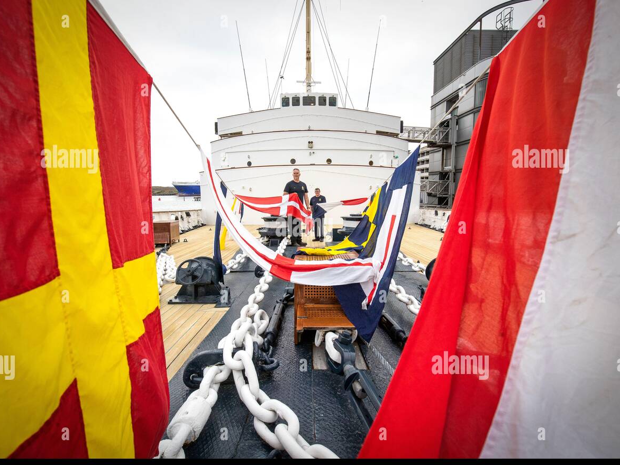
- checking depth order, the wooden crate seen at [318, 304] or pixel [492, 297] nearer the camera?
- Pixel [492, 297]
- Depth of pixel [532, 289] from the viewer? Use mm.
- 1645 millimetres
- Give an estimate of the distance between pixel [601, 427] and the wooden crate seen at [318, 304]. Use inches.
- 99.2 inches
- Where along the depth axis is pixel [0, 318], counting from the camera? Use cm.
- 135.5 centimetres
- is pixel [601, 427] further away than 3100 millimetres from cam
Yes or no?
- No
